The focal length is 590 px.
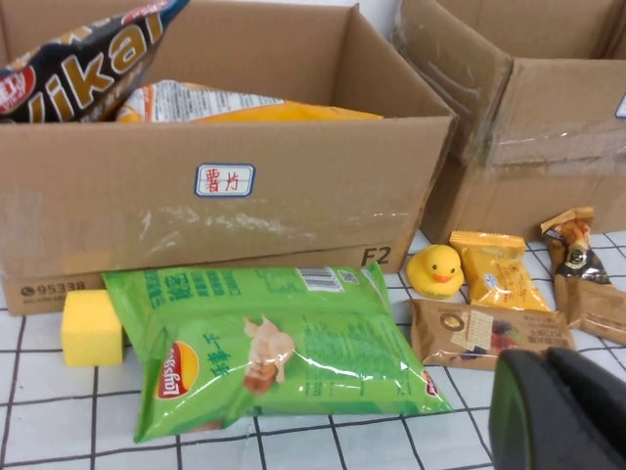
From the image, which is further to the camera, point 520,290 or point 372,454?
point 520,290

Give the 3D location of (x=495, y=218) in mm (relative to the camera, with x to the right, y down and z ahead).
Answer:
(167, -22, 531)

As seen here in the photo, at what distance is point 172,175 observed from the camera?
1.201ft

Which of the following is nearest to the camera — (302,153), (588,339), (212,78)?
(302,153)

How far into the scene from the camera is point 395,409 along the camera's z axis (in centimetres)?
38.2

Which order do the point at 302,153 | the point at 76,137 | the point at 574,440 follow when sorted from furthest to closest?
1. the point at 302,153
2. the point at 76,137
3. the point at 574,440

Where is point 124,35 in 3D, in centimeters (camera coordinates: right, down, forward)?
(-10.9, -12.2, 35.1)

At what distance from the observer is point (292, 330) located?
364mm

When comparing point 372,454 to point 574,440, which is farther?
point 372,454

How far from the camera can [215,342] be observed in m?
0.34

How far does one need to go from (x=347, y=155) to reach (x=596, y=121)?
22.4 centimetres

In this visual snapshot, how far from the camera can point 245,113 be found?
0.44 meters

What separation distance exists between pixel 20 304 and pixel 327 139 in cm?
23.7

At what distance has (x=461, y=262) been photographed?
51.7 cm

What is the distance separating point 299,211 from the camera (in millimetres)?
422

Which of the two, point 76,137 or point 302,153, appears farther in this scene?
point 302,153

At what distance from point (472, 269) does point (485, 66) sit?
16.7 cm

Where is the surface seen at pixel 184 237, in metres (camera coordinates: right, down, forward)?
(-0.085, -0.004, 0.403)

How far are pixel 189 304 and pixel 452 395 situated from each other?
0.20 metres

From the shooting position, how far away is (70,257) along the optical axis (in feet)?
1.26

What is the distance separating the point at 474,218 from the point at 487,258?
1.43 inches

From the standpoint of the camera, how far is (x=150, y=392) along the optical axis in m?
0.33

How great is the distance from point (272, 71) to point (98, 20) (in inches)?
6.36
